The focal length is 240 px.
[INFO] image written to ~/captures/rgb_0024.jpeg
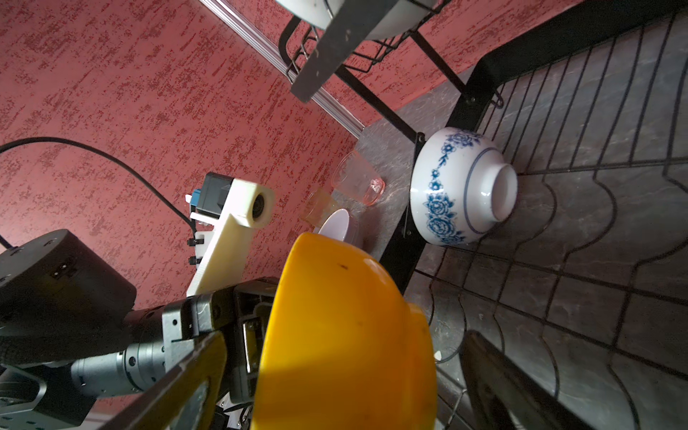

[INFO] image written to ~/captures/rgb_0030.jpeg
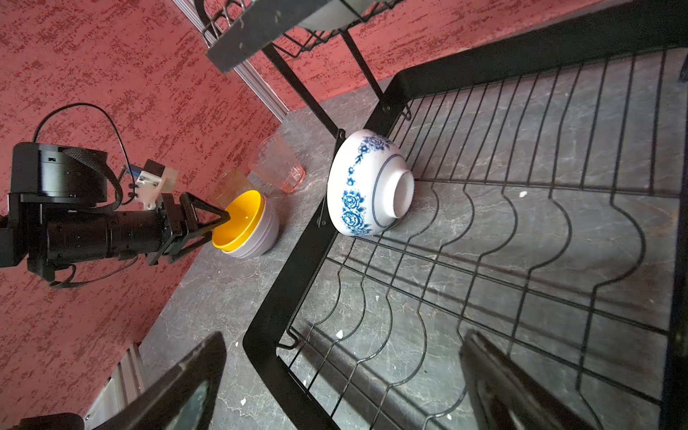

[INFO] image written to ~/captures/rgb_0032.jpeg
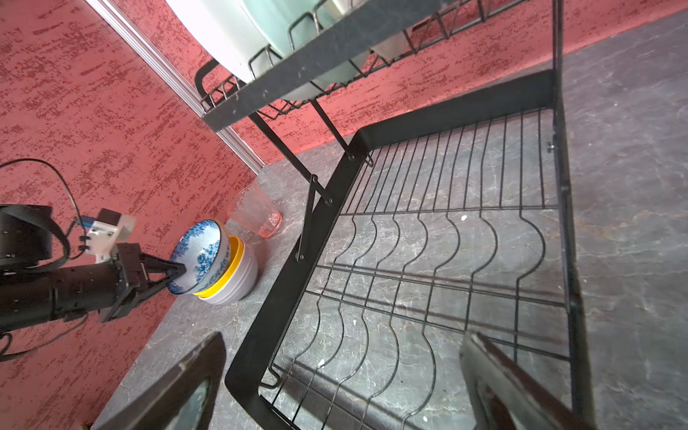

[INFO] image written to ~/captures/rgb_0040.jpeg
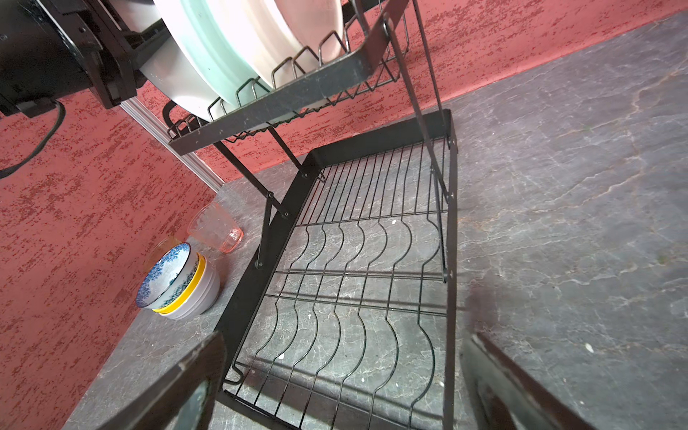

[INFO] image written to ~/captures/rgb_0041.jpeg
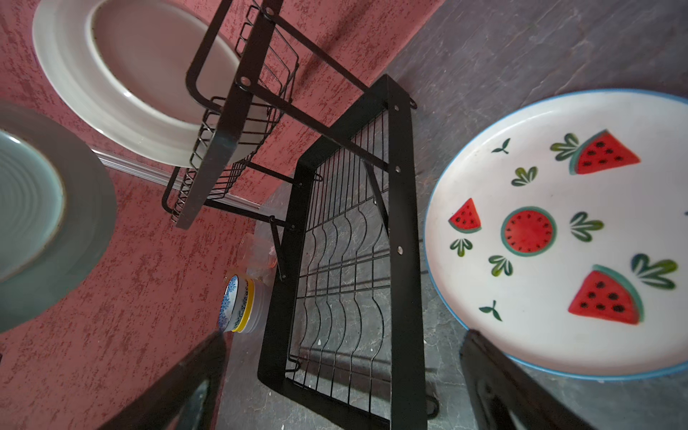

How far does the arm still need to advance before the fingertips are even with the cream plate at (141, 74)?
185 millimeters

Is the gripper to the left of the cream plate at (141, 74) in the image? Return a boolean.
False

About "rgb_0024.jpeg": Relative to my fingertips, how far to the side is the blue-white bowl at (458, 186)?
103 millimeters to the right

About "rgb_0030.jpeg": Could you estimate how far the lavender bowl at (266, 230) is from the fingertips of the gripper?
336 millimeters

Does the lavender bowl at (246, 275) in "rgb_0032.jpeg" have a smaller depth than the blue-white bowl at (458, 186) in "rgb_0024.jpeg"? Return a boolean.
False

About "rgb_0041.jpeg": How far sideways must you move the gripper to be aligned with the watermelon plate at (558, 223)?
176 millimeters to the right

